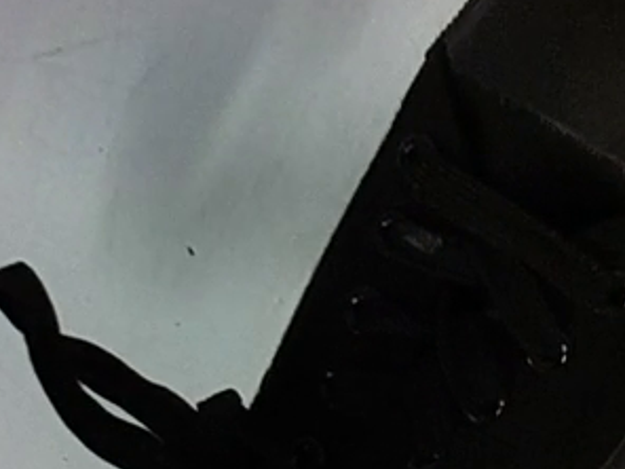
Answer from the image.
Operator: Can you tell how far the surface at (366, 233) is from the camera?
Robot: 0.15 metres
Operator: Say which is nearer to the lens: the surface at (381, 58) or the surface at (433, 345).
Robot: The surface at (433, 345)
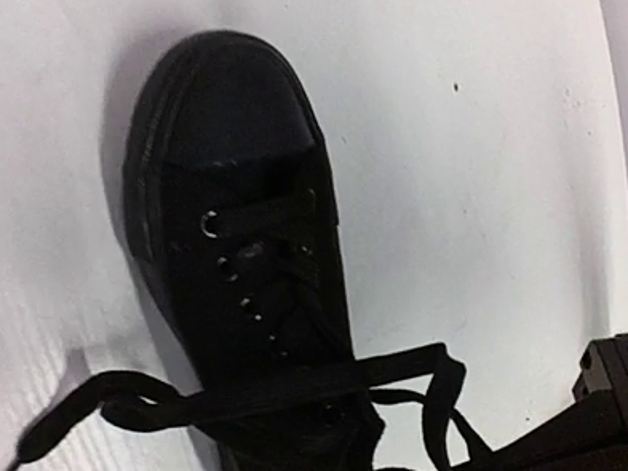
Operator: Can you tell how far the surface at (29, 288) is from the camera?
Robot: 0.18 metres
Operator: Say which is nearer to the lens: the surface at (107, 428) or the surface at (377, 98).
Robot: The surface at (107, 428)
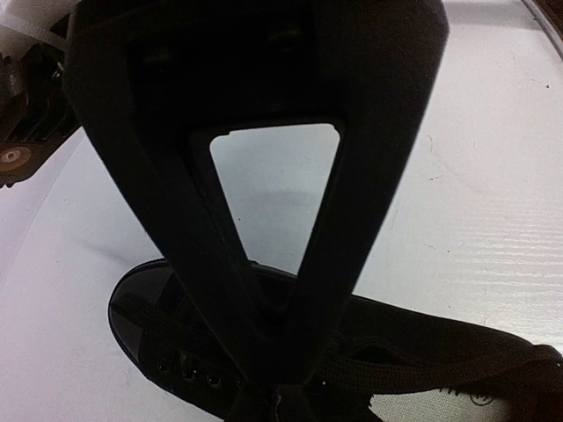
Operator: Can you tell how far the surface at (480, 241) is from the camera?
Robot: 0.14 metres
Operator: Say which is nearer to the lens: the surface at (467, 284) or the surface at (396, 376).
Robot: The surface at (396, 376)
